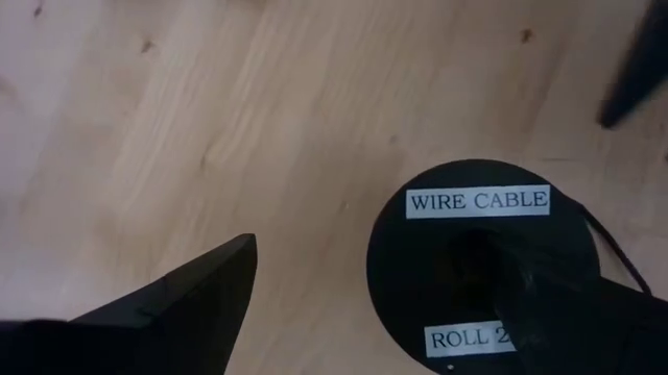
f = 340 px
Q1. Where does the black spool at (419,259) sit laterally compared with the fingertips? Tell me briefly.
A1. 0.6 in right or so.

